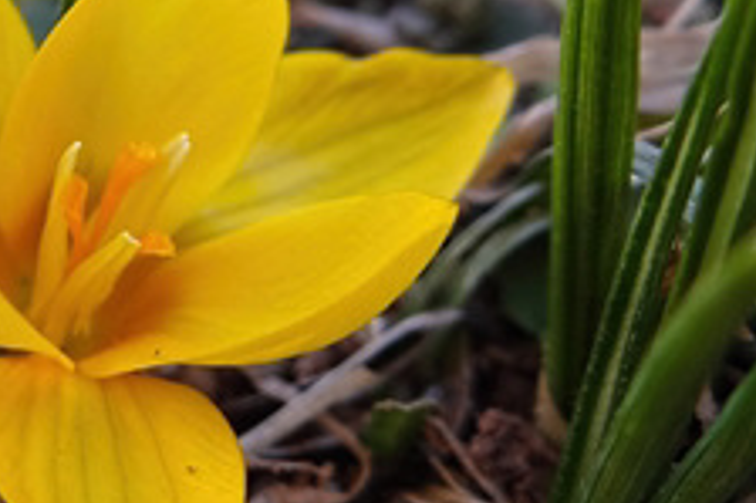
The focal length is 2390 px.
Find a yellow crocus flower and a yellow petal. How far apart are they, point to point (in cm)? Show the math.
Yellow crocus flower: pixel (123, 204), depth ≈ 15.2 cm
Yellow petal: pixel (271, 285), depth ≈ 14.8 cm
Difference across the image ≈ 1.0 cm
Depth difference = 15.2 - 14.8 = 0.4 cm
Distance = √(difference across the image² + depth difference²) = √(1.0² + 0.4²) = 1.1 cm
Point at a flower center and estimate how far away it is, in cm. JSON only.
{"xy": [99, 234], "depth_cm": 15.1}
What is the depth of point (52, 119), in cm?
15.2
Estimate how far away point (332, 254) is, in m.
0.145
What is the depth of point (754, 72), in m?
0.128
